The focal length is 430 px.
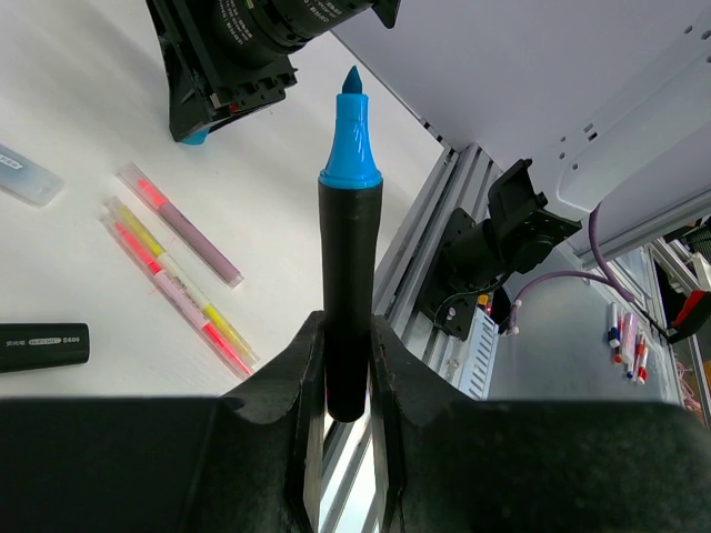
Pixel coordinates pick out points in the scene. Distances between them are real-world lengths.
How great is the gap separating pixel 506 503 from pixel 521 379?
515 millimetres

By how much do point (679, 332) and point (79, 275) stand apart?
104.5 cm

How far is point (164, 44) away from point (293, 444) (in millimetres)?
321

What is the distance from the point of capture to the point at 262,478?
55mm

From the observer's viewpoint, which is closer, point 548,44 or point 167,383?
point 167,383

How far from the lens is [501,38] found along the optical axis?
2.063 feet

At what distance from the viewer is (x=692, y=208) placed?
0.658 metres

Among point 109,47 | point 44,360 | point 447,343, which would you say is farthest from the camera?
point 447,343

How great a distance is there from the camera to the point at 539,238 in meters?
0.411

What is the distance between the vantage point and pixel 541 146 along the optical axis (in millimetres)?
703

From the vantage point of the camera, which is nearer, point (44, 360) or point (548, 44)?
point (44, 360)

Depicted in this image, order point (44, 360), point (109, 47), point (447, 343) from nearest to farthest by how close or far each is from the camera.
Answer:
1. point (44, 360)
2. point (109, 47)
3. point (447, 343)

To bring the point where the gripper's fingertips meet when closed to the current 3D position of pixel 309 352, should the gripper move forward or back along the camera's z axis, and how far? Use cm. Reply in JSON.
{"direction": "back", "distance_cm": 4.2}

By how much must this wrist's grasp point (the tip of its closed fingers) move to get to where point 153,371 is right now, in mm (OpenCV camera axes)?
(-126, 44, 121)

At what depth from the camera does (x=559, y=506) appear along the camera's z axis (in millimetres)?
30

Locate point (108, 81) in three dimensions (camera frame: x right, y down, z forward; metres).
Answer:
(-0.203, -0.154, 0.349)

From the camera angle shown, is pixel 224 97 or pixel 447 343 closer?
pixel 224 97

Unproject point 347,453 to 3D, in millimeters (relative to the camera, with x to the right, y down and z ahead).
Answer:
(-8, 138, 326)

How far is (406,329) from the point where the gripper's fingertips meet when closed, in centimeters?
28.5

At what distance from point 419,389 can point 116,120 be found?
13.85 inches

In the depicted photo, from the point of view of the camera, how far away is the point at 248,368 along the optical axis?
1.003 ft

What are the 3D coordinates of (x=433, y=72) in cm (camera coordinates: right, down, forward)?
(12.3, -31.8, 69.2)

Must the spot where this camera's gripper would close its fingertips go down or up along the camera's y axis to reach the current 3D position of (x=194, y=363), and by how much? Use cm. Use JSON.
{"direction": "down", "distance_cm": 4.3}

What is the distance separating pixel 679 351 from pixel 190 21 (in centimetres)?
105.8

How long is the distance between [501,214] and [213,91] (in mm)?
289

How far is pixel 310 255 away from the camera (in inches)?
15.53

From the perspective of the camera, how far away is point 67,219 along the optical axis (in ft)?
0.920
